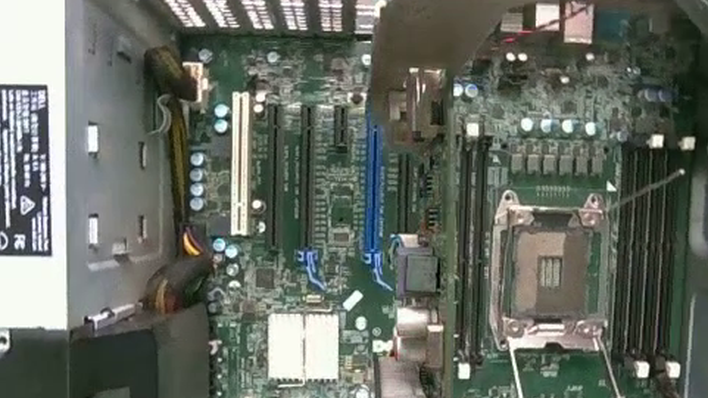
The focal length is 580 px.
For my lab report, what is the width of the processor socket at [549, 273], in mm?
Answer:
77 millimetres.
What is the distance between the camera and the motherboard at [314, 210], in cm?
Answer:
37 centimetres.
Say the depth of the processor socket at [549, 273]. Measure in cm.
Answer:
37 centimetres.
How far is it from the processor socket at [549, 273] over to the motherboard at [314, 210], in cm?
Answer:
16 centimetres.
